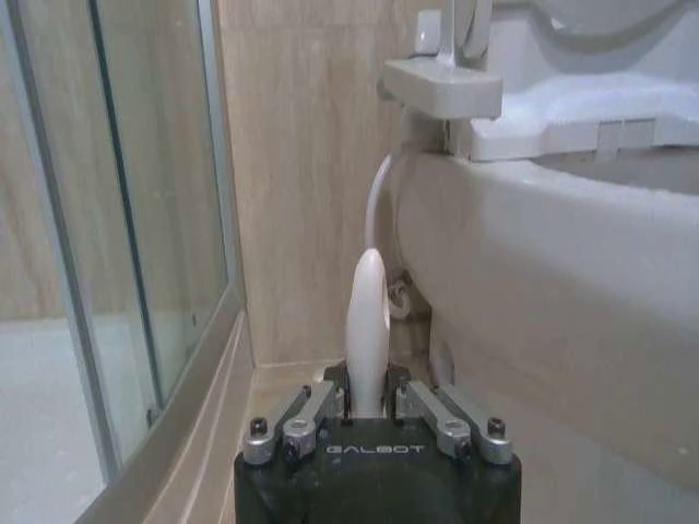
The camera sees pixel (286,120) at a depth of 76.0cm.
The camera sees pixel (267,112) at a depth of 75.6cm.
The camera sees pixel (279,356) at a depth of 82.8cm.
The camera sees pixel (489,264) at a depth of 41.0cm.
